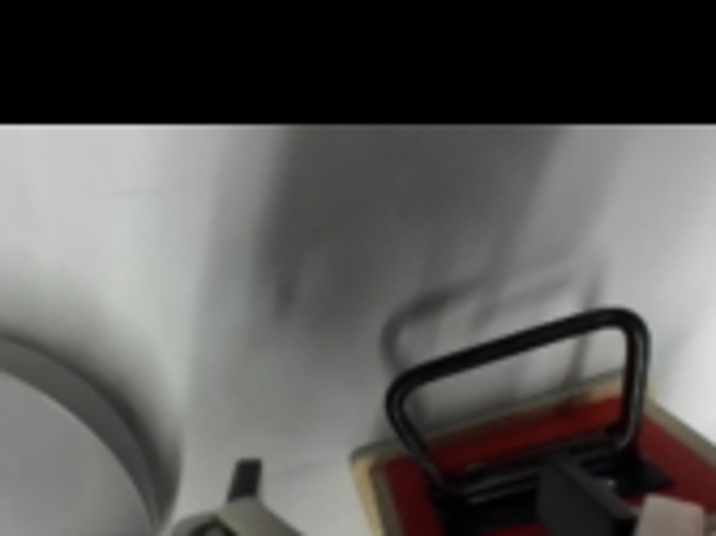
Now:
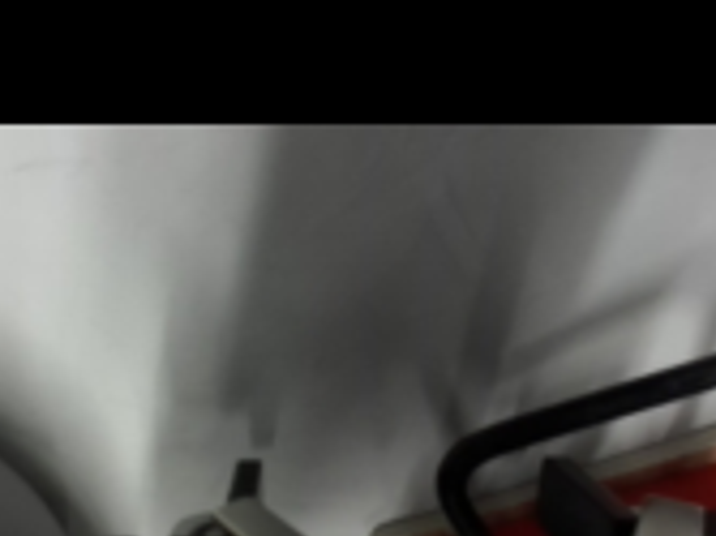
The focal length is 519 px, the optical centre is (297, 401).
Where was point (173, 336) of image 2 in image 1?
[212, 305]
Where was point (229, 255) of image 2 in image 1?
[252, 250]
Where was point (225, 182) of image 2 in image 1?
[250, 202]
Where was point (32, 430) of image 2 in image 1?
[111, 371]
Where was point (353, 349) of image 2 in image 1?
[336, 317]
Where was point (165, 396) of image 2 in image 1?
[204, 348]
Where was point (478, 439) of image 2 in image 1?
[413, 373]
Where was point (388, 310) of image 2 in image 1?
[360, 290]
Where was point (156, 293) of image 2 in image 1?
[201, 276]
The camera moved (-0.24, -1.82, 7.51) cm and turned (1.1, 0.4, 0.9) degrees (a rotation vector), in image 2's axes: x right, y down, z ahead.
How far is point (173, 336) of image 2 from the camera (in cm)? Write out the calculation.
Match in image 1: (212, 305)
Lens distortion: small
Without the rotation = (212, 305) rotated by (-1.1, -0.4, -0.9) degrees = (207, 317)
Parallax in x = 207 - 173 = 34 px
Pixels from centre = 207 - 297 = -90 px
Depth = (focal length * move right - pixels from centre * move ahead) / parallax = (519 * (-0.24) - (-90) * 7.51) / 34 = (-124.56 - (-675.9)) / 34 = 551.34 / 34 = 16.2 cm
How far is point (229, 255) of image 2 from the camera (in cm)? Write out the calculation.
Match in image 1: (252, 250)
Lens distortion: small
Without the rotation = (252, 250) rotated by (-1.1, -0.4, -0.9) degrees = (246, 261)
Parallax in x = 246 - 229 = 17 px
Pixels from centre = 246 - 297 = -51 px
Depth = (focal length * move right - pixels from centre * move ahead) / parallax = (519 * (-0.24) - (-51) * 7.51) / 17 = (-124.56 - (-383.01)) / 17 = 258.45 / 17 = 15.2 cm
